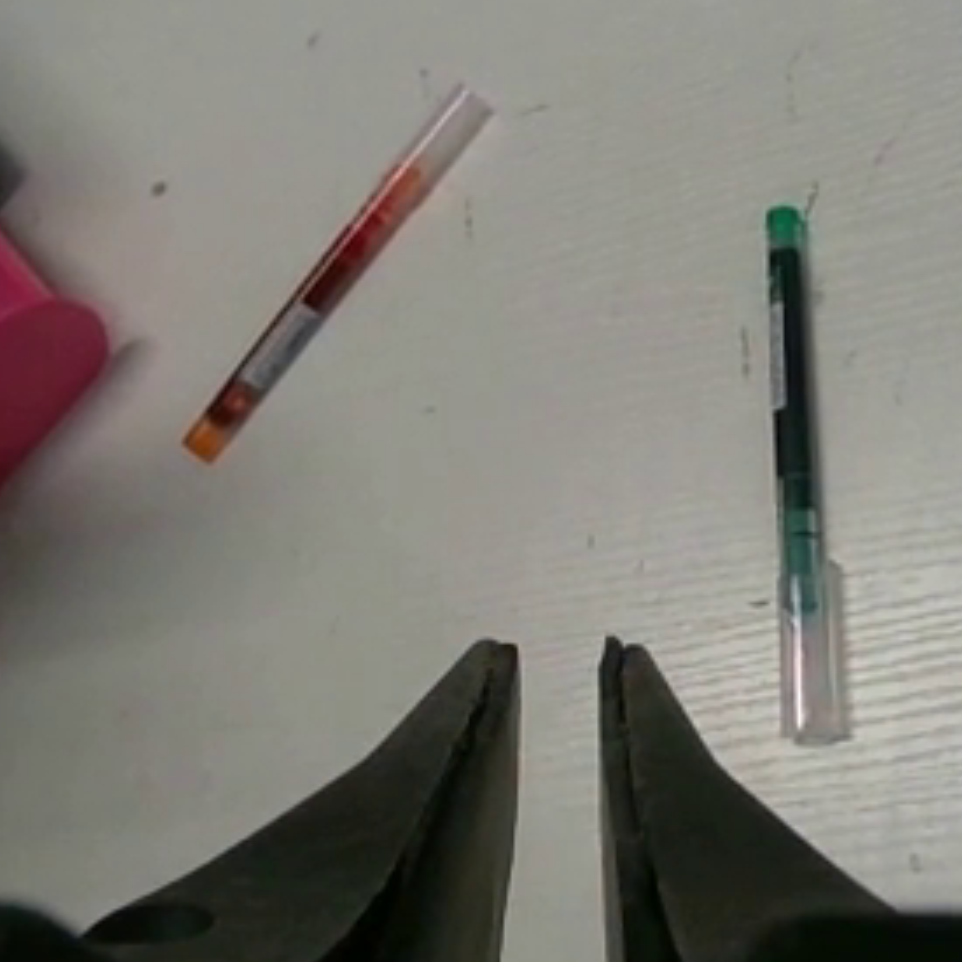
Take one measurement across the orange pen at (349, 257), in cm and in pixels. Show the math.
Physical span ≈ 14.1 cm
Endpoints: (195, 452), (475, 98)
Span in pixels = √((475 - 195)² + (452 - 98)²) = 451 px
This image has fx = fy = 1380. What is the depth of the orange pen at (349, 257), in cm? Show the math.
Distance = focal length · physical span / span in pixels = 1380 · 14.1 / 451 = 43.1 cm
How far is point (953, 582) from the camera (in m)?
0.33
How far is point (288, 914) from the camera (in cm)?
7.7
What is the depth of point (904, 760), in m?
0.32
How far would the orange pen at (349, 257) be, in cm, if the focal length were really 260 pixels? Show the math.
Distance = focal length · physical span / span in pixels = 260 · 14.1 / 451 = 8.1 cm
